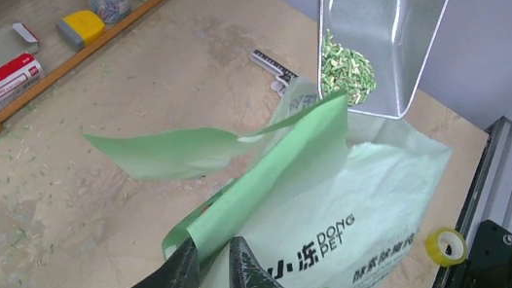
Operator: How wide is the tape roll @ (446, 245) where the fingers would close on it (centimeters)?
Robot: 5.0 centimeters.
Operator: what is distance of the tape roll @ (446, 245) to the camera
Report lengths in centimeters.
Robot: 48.7 centimeters.
